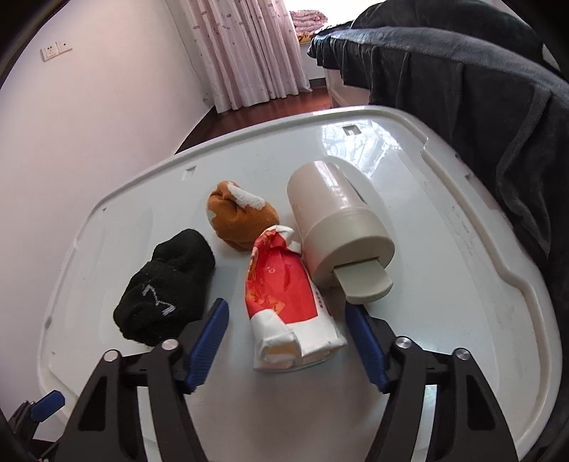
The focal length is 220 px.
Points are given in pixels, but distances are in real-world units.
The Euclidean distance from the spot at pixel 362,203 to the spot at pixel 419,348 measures 8.1 centimeters.
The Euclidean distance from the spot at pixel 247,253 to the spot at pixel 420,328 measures 13.2 centimeters.
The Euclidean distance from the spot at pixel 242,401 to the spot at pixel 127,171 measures 101.2 centimeters.
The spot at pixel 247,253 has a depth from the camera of 16.7 centimeters.
